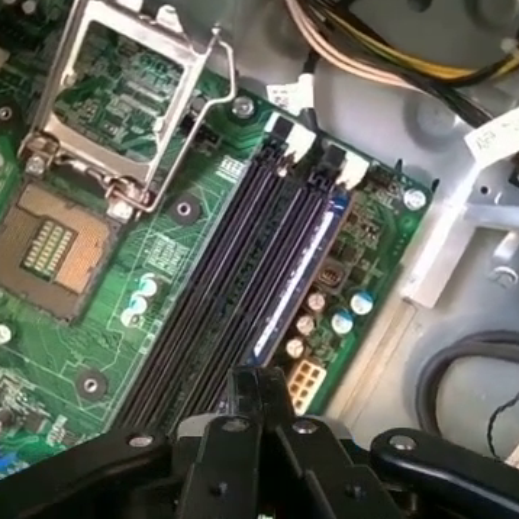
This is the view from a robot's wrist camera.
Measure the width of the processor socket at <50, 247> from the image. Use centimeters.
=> about 4.1 centimeters
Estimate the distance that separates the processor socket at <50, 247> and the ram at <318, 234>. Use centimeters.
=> about 9.8 centimeters
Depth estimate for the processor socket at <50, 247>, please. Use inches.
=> about 8.4 inches
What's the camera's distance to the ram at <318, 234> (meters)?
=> about 0.192 meters
